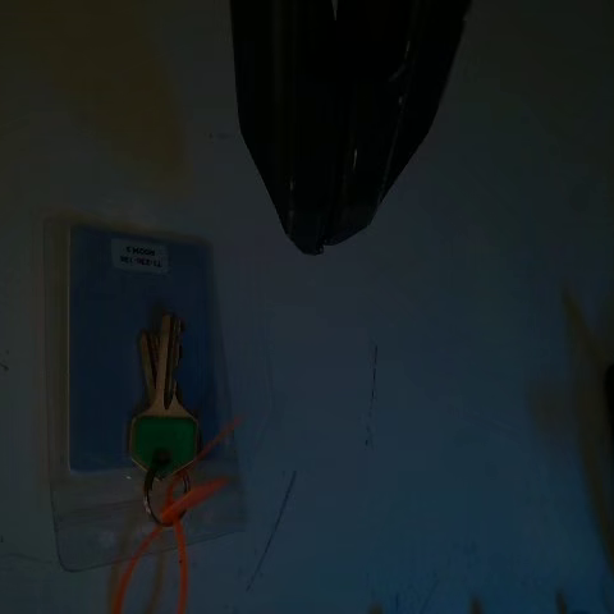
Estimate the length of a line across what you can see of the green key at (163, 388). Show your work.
Actual span ~ 5.3 cm
Opposite edges: (163, 317), (163, 477)
Span in the image = 477 - 317 = 160 px
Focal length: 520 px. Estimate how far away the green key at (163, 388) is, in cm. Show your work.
Distance = focal length * actual span / span in the image = 520 * 5.3 / 160 = 17.2 cm
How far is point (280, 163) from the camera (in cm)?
8.0
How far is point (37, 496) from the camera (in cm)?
15.1
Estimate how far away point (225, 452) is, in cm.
18.0
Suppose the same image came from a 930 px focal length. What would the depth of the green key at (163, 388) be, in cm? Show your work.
Distance = focal length * actual span / span in the image = 930 * 5.3 / 160 = 30.8 cm
